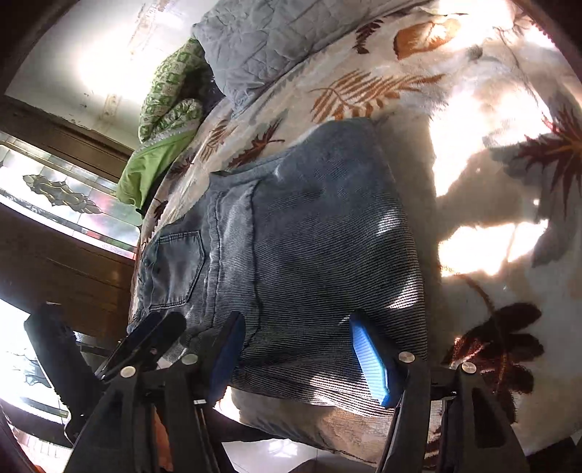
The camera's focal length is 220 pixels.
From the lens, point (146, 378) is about 6.4 cm away.
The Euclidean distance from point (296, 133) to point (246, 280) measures 18.0 cm.
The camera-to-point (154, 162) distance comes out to 54.3 cm.
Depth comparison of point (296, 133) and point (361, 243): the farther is point (296, 133).
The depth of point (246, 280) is 17.1 cm.
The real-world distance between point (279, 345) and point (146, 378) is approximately 9.1 cm.
